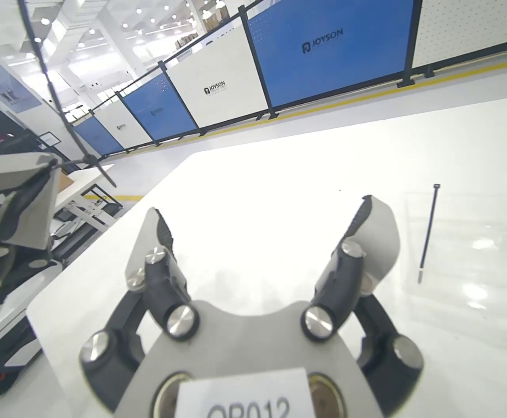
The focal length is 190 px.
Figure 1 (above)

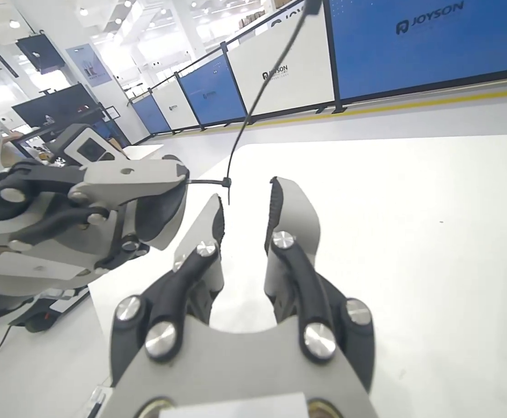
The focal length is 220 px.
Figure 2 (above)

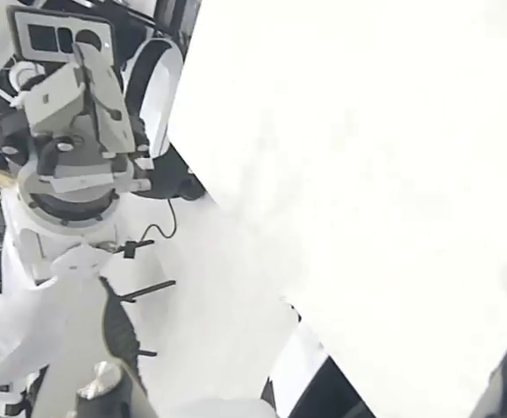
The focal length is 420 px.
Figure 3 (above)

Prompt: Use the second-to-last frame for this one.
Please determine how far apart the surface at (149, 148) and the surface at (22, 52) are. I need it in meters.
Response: 5.12

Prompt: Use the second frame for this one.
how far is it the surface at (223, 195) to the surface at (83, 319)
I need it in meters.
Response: 1.46

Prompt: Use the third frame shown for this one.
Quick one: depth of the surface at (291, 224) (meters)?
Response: 0.39

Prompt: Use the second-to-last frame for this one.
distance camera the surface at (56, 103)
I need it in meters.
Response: 3.40

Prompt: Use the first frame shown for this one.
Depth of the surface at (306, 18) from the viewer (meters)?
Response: 1.64

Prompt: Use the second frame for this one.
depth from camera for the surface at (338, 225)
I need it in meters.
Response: 0.31

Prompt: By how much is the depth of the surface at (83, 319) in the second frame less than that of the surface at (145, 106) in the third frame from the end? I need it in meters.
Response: 1.62

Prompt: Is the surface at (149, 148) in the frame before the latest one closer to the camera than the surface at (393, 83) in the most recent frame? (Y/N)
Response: N

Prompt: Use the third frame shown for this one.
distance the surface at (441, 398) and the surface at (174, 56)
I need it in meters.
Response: 1.81

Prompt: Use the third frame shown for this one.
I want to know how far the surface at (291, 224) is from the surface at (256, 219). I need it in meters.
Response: 0.06

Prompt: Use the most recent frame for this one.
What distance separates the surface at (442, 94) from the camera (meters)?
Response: 0.26

